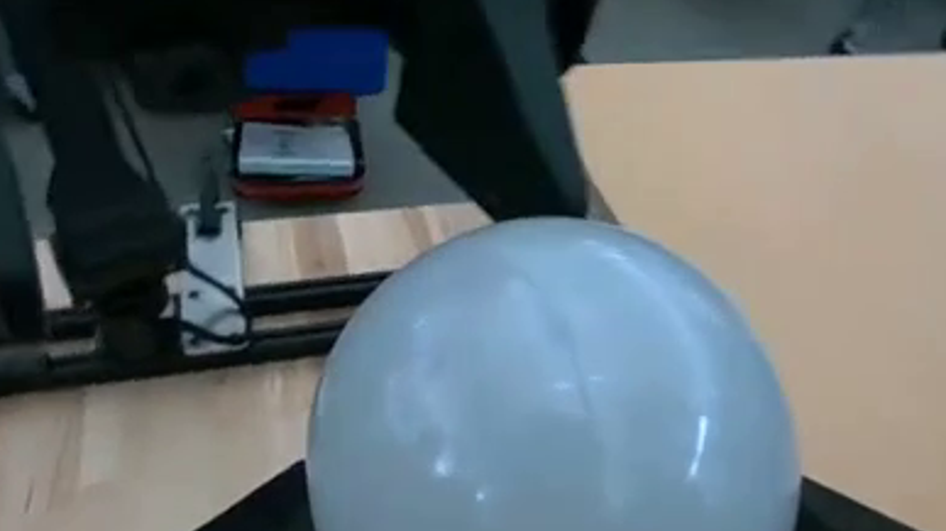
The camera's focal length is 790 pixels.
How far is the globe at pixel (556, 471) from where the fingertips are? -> 32mm.
